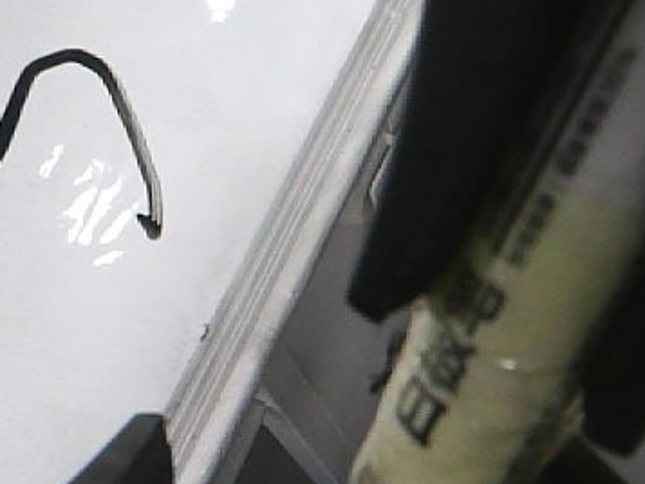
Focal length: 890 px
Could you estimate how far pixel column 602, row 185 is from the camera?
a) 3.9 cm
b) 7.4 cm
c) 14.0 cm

b

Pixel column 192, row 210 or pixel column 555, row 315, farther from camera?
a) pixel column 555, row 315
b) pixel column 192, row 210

b

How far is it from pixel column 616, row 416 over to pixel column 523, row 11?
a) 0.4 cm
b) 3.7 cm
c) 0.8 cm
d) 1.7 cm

b

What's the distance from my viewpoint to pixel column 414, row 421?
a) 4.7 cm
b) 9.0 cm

b

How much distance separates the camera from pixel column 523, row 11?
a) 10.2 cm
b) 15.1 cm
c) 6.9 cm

c

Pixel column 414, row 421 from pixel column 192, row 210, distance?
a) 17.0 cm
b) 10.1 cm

a

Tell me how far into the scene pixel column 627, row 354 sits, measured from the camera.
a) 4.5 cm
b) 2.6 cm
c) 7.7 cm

c

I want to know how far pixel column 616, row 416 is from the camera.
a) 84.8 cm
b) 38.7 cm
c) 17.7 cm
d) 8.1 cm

d

